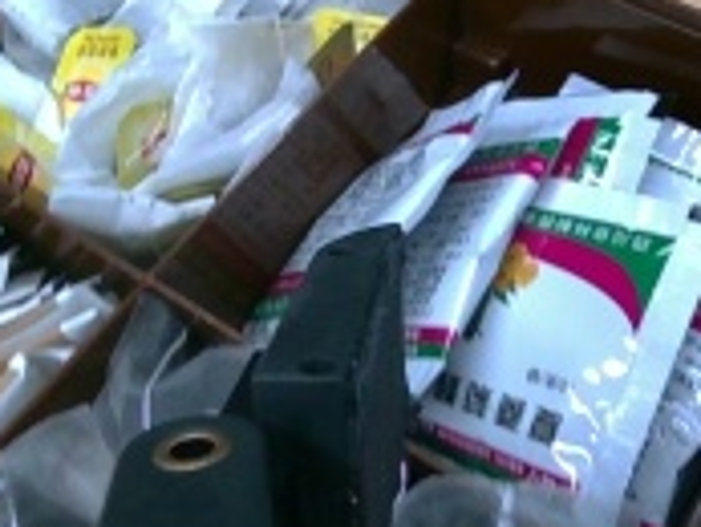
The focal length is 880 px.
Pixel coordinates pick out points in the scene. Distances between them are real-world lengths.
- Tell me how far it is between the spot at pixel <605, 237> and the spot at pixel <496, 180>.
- about 32 mm
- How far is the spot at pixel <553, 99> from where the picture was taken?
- about 237 mm
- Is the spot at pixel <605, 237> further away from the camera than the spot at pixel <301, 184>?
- no
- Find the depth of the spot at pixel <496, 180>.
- about 212 mm
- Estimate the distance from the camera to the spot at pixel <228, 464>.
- about 68 mm
